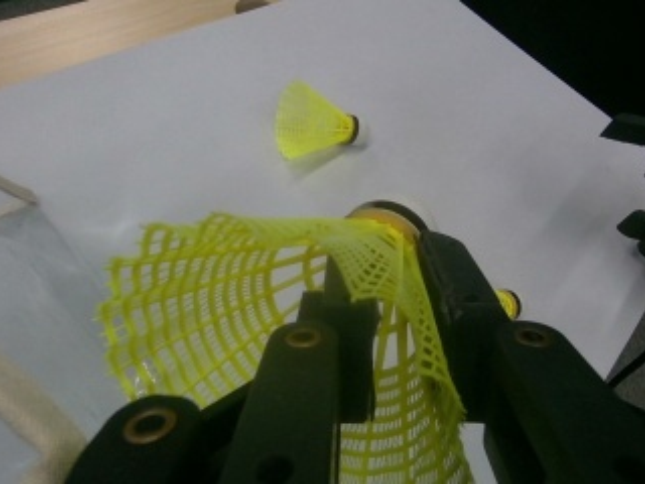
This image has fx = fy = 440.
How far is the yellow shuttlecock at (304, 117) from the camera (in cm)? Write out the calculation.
Real span ≈ 6.3 cm
Edges: (274, 125), (341, 109)
Span in the image = √((341 - 274)² + (125 - 109)²) = 69 px
Distance from the camera = focal length · real span / span in the image = 440 · 6.3 / 69 = 40.2 cm
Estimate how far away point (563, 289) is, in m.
0.391
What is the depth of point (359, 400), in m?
0.081
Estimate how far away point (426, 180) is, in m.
0.415
